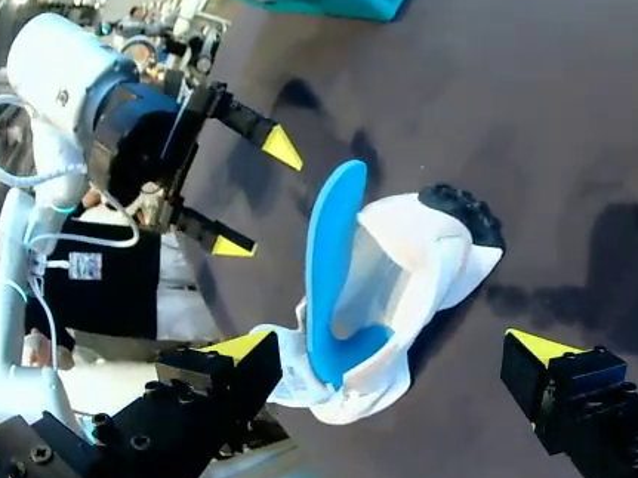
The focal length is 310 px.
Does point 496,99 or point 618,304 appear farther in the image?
point 496,99

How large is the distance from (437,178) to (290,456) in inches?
33.30

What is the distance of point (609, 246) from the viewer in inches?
6.14

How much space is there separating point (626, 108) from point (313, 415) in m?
0.534

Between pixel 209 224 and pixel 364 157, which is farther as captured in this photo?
pixel 364 157

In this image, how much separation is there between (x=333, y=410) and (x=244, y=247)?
187 millimetres

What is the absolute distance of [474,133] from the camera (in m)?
0.238

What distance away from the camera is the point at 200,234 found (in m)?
0.271

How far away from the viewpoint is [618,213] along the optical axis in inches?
5.88

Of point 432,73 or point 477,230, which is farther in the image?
point 432,73

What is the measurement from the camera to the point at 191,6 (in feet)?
6.332

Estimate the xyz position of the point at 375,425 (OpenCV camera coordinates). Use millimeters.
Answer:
(57, 234, 336)

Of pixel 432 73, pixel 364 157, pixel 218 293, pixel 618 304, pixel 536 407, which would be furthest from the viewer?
pixel 218 293

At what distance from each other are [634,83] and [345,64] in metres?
0.328

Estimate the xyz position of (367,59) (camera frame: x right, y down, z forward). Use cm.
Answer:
(4.9, -21.4, 32.7)

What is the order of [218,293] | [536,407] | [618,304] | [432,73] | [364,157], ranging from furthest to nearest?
[218,293]
[364,157]
[432,73]
[618,304]
[536,407]

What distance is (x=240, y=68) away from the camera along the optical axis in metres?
0.582

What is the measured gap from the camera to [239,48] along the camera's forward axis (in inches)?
23.82

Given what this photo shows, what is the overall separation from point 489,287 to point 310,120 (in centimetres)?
30.7

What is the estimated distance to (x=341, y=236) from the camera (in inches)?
7.70

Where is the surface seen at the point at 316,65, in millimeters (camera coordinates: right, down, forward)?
(-15, -244, 397)

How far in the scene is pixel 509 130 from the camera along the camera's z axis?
21.3cm

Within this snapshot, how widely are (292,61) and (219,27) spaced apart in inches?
129.00
